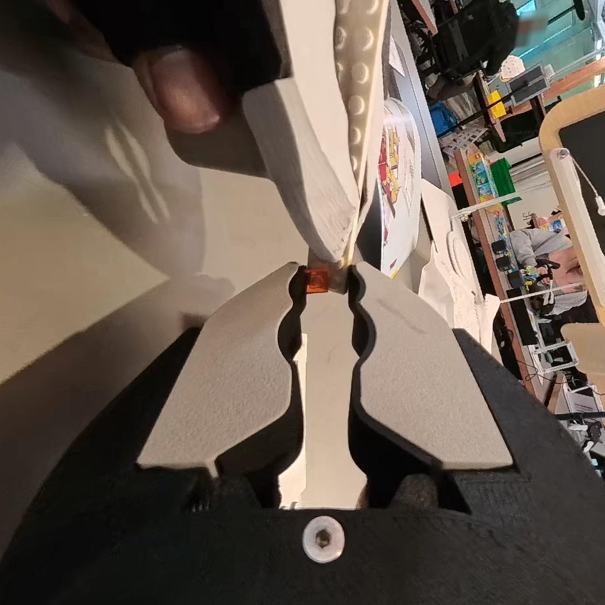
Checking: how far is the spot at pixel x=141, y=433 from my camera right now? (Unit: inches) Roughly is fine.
3 inches.

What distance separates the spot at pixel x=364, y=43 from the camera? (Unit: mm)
94 millimetres.

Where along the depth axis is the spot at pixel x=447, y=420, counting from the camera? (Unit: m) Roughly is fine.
0.07 metres.

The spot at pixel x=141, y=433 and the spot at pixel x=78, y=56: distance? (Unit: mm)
164 millimetres.

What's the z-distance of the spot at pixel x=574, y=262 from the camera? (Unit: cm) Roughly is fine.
193 centimetres.

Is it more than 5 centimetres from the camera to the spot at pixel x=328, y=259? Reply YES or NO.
YES.

